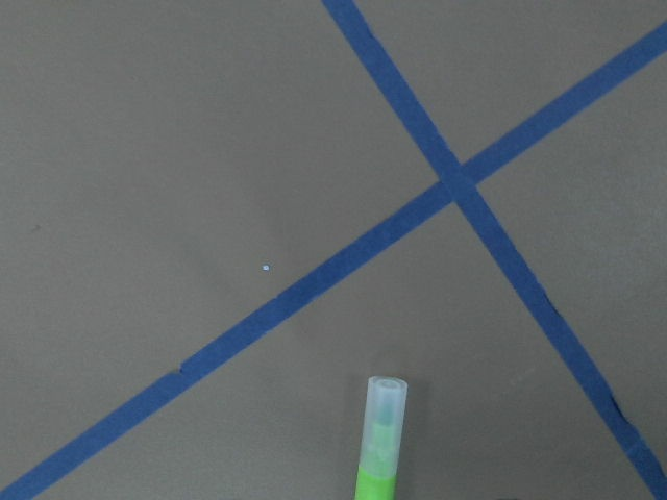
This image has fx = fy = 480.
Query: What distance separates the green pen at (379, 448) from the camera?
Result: roughly 191 millimeters
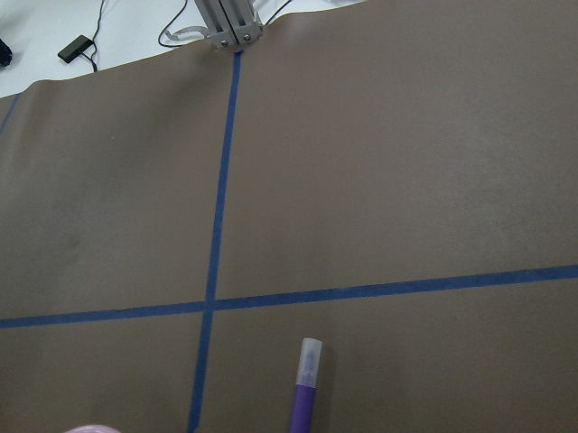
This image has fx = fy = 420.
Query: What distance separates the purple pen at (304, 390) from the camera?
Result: roughly 314 millimeters
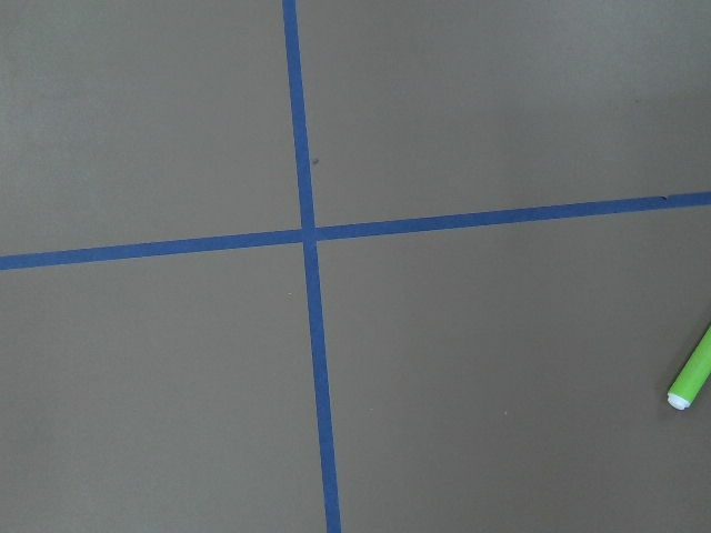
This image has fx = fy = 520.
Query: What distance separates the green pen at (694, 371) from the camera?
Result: roughly 364 millimeters
